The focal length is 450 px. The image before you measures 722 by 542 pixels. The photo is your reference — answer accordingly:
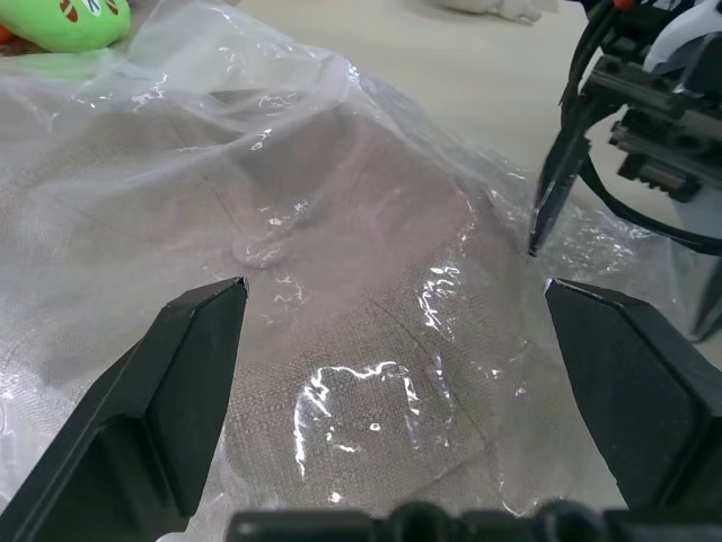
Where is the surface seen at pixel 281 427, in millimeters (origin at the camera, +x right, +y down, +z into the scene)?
(-24, 46, 133)

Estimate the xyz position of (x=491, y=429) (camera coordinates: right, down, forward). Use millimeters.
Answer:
(43, 52, 148)

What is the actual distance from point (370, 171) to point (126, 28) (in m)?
0.218

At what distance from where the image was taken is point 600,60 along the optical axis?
0.154 m

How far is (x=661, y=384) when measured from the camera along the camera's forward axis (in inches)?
2.54

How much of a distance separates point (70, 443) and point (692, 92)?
192 millimetres

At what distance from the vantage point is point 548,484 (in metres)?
0.142

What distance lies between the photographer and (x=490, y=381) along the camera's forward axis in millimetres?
157

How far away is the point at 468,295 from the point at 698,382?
0.118 m

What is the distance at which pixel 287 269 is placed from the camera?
177 millimetres

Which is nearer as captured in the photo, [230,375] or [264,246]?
[230,375]

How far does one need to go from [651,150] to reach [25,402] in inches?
8.49

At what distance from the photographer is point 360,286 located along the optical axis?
0.568 feet

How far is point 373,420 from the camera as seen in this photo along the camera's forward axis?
0.140 metres

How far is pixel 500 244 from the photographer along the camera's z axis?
7.90 inches

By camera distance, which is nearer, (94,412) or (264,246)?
(94,412)

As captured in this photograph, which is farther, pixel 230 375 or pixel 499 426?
pixel 499 426

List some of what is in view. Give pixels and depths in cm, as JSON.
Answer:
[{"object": "cap", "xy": [340, 260], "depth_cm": 18.4}]
